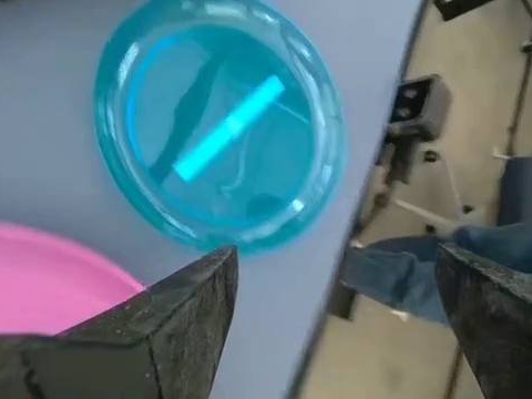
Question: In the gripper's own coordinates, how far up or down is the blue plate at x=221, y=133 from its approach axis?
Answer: up 0.022m

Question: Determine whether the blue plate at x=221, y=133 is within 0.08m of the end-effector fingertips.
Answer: no

